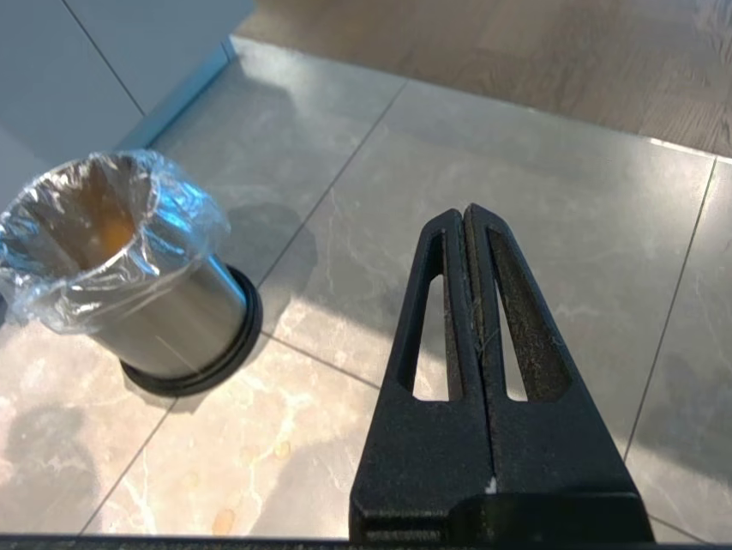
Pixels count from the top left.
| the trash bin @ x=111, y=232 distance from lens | 0.73 m |
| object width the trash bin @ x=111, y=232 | 0.22 m |
